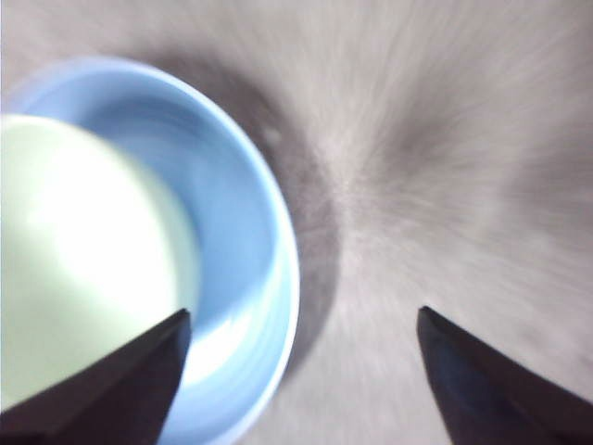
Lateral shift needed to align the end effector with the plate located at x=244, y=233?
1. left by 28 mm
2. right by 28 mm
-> 1.
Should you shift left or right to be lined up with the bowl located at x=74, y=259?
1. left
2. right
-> 1.
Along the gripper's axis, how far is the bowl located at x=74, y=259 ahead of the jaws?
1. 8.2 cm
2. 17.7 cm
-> 1.
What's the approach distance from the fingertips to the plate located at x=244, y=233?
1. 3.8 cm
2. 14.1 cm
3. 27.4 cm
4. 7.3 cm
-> 4.
